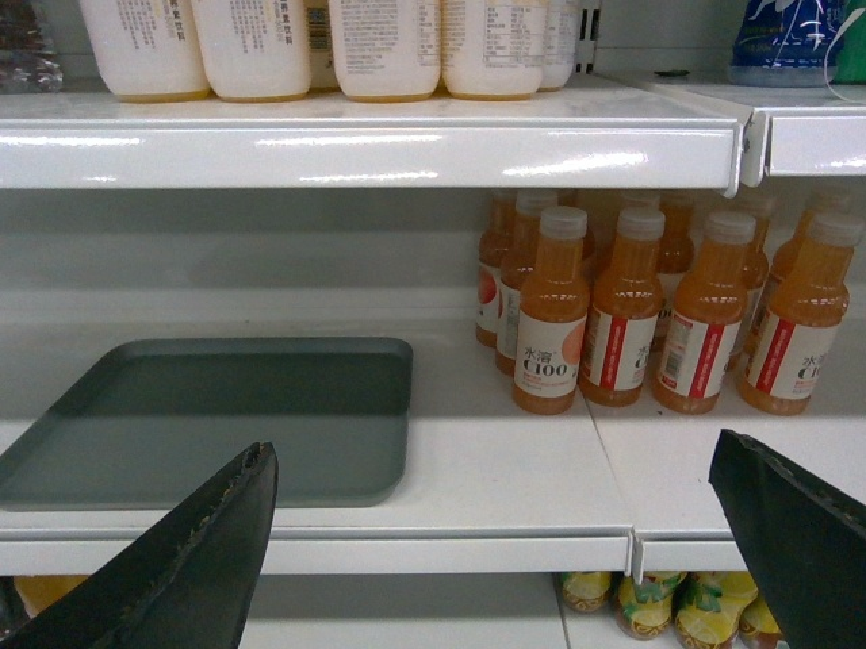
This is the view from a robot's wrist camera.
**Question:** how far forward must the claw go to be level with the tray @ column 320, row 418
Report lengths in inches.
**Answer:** The tray @ column 320, row 418 is 13.0 inches ahead.

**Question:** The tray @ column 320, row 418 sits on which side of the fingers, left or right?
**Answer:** It's left for the tray @ column 320, row 418.

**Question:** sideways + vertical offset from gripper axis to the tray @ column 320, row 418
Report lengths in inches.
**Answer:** It's 5.3 inches left and 10.3 inches down in the gripper's frame.

